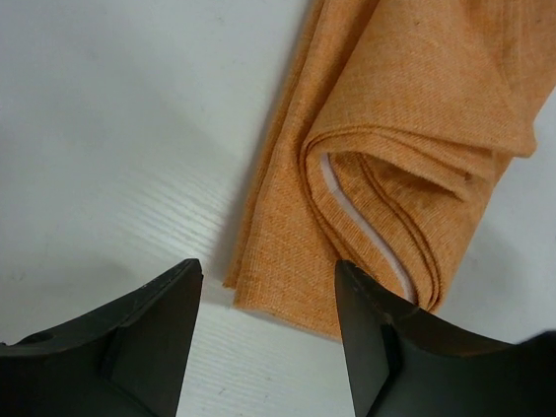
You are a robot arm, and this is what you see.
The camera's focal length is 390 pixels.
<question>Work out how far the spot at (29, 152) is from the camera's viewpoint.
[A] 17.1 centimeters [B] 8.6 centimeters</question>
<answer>A</answer>
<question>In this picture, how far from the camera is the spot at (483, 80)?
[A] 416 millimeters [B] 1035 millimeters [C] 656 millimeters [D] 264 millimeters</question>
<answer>D</answer>
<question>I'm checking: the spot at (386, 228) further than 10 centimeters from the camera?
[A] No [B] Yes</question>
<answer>B</answer>
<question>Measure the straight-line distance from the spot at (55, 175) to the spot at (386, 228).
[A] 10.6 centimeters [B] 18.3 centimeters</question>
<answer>B</answer>
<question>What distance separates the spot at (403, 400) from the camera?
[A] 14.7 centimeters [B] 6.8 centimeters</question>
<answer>B</answer>
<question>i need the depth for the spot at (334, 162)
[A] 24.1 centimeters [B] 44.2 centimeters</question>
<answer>A</answer>
